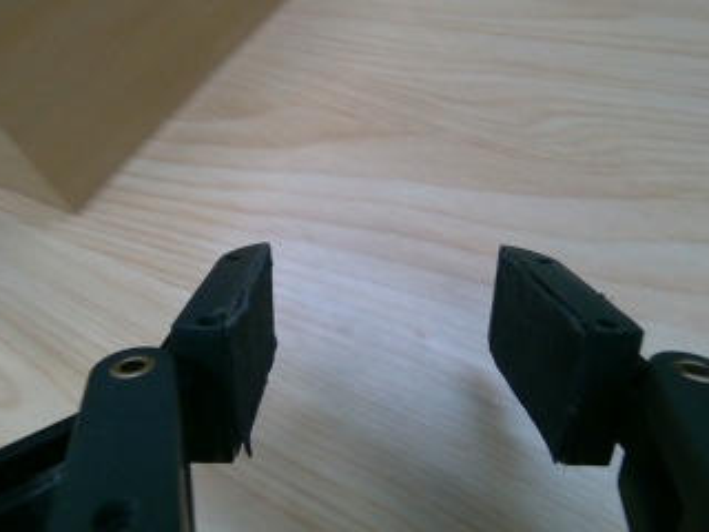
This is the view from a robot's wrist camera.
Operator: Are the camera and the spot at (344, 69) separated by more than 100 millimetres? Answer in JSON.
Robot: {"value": true}
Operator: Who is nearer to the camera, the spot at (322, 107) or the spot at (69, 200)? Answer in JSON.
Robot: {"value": "spot at (69, 200)"}
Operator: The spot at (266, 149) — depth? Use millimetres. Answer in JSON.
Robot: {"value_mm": 174}
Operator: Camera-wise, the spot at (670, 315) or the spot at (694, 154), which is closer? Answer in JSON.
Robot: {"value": "spot at (670, 315)"}
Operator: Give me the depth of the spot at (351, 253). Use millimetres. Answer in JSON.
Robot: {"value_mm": 144}
